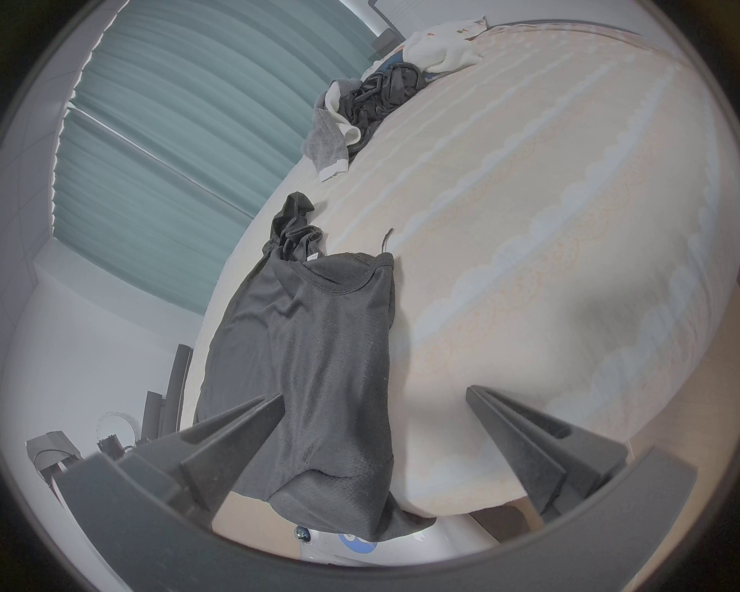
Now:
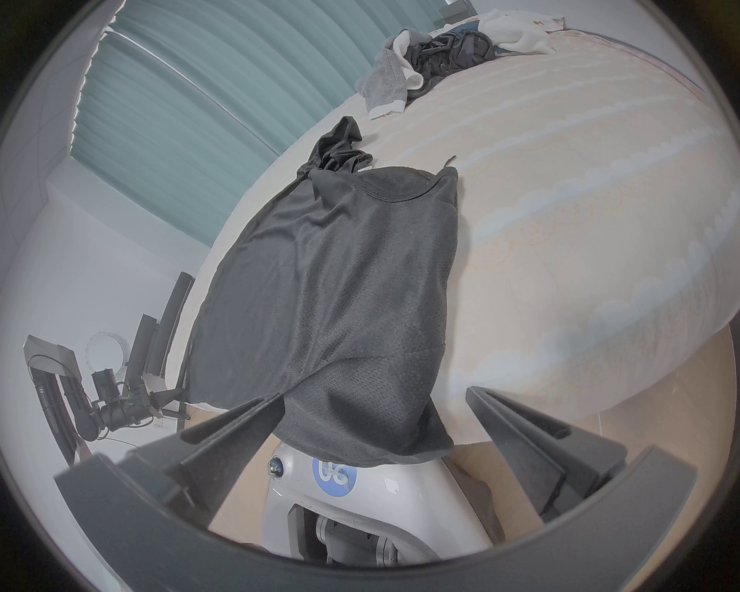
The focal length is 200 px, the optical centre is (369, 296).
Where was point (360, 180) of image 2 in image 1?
[309, 271]
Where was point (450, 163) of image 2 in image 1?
[387, 241]
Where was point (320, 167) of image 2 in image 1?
[280, 246]
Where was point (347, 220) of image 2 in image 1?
[305, 313]
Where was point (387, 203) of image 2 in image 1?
[335, 296]
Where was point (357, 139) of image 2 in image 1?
[310, 209]
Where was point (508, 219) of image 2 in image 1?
[446, 312]
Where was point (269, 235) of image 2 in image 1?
[248, 318]
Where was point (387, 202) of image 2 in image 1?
[335, 295]
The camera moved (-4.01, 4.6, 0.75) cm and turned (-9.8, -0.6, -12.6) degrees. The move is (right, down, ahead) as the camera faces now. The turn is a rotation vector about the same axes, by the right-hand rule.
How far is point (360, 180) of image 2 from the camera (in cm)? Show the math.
Same point in image 1: (309, 271)
Lens distortion: too large to triangulate
Depth by eye ~ 18.5 cm
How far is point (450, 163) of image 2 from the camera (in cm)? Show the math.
Same point in image 1: (387, 241)
Lens distortion: too large to triangulate
Depth by eye ~ 15.0 cm
